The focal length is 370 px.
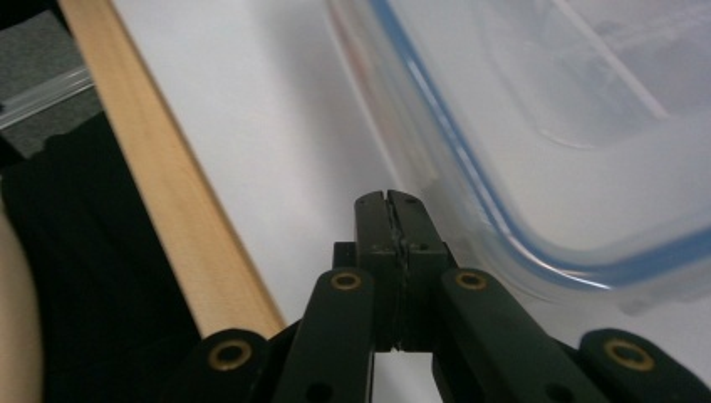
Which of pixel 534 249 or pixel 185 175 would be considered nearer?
pixel 534 249

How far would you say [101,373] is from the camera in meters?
0.234

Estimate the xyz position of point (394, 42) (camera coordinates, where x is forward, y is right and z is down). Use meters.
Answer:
(0.176, 0.019, -0.076)

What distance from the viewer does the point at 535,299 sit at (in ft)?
0.412

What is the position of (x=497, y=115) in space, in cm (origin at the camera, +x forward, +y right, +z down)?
(16.7, 6.5, -3.9)

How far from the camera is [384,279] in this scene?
8.0cm

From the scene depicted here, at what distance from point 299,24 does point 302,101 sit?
51 mm

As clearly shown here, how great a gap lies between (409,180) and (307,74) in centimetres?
7.4

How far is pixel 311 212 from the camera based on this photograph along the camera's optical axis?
150mm

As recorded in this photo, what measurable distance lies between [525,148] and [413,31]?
0.268 ft

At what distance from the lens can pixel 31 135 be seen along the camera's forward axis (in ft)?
3.695

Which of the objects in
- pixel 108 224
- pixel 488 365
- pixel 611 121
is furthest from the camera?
pixel 108 224

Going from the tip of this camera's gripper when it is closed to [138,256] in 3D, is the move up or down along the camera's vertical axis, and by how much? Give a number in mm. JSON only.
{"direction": "down", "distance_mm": 33}

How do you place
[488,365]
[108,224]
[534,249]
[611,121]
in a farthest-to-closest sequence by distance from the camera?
[108,224] → [611,121] → [534,249] → [488,365]

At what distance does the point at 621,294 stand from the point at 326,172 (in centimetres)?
11.5

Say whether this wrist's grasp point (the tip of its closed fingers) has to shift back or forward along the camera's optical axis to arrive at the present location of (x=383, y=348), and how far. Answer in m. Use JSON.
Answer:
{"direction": "back", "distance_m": 0.032}

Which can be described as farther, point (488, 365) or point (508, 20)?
point (508, 20)

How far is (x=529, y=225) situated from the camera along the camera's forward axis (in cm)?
13.8

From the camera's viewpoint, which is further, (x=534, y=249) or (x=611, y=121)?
(x=611, y=121)

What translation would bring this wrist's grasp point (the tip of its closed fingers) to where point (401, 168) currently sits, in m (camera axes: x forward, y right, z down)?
(0.049, 0.012, -0.021)

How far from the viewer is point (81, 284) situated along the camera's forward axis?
0.832 feet

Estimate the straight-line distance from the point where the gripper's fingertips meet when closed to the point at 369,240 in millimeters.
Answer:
29

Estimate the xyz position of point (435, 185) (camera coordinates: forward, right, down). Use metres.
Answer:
(0.152, 0.033, -0.006)

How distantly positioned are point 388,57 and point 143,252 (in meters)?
0.216

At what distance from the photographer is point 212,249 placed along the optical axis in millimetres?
152

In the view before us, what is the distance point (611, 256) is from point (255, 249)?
5.08 inches

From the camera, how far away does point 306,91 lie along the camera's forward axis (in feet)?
0.573
